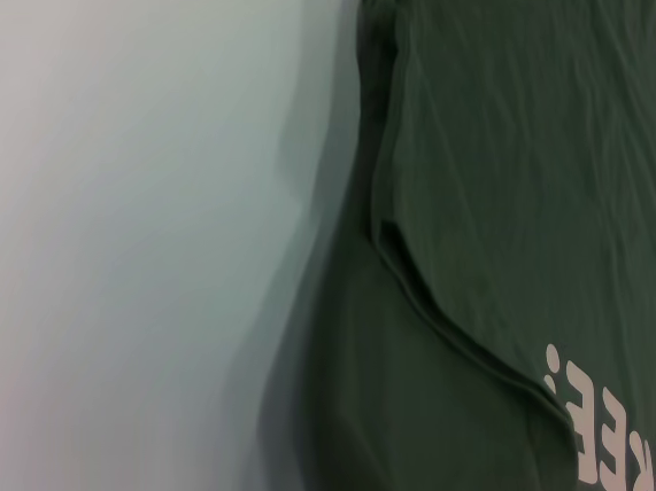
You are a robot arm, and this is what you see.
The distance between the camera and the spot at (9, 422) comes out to thirteen centimetres.
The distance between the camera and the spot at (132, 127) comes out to seventeen centimetres.
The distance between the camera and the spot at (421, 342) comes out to twenty-four centimetres.
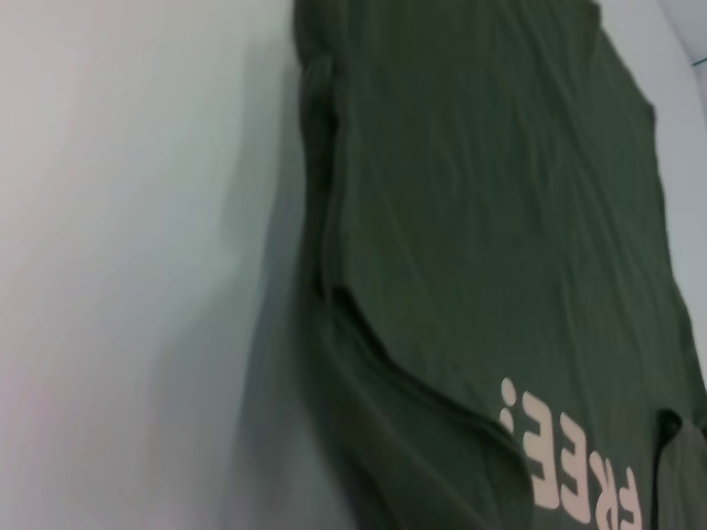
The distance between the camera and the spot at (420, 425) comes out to twenty-six centimetres.
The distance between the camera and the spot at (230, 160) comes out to twenty-three centimetres.
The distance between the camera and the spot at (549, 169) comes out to forty-six centimetres.
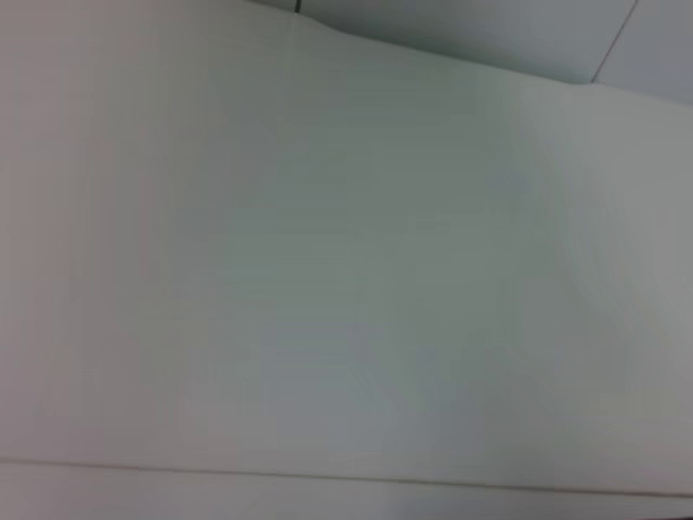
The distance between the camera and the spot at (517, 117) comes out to seventy-two centimetres.
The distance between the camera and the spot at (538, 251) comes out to fifty-four centimetres.
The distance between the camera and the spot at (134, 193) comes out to forty-six centimetres.
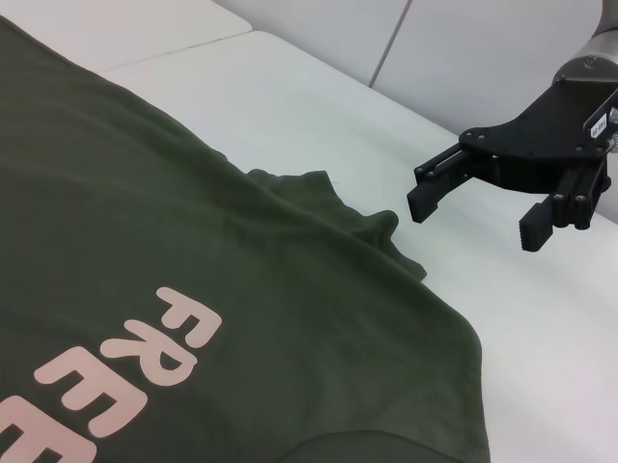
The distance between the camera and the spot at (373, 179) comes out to sixty centimetres.
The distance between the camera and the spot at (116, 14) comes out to sixty-nine centimetres.
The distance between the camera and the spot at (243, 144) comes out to fifty-seven centimetres.
